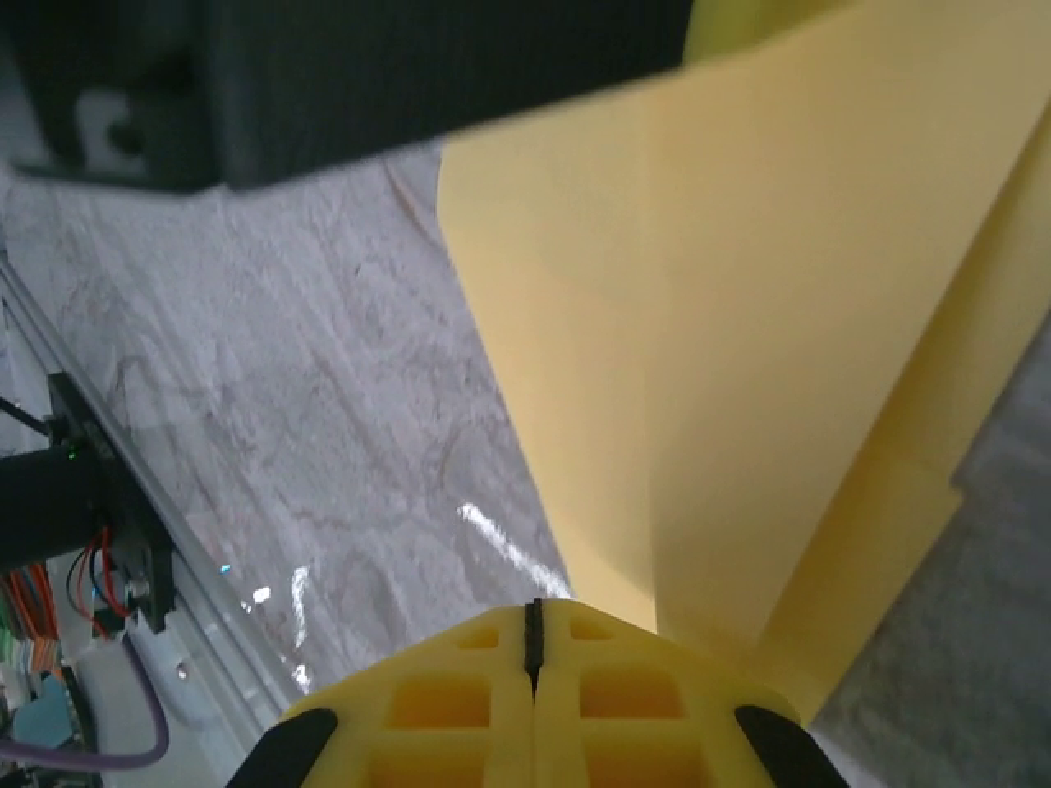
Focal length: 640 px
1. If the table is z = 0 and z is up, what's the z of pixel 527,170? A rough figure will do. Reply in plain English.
Its height is 0 cm.
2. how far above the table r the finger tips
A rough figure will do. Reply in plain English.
I'd estimate 2 cm.
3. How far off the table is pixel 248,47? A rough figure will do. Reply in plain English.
It's 6 cm up.
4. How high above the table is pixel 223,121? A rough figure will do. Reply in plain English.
Its height is 6 cm.
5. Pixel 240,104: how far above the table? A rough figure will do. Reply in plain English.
It's 6 cm up.
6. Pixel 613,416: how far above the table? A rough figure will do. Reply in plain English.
It's 0 cm up.
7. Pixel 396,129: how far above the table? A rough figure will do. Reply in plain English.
Its height is 5 cm.
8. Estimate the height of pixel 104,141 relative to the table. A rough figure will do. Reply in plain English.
It's 7 cm up.
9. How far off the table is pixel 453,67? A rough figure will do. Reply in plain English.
Its height is 5 cm.
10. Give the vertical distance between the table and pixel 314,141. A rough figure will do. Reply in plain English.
It's 6 cm up.
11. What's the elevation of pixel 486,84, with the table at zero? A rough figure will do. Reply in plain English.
Its height is 5 cm.
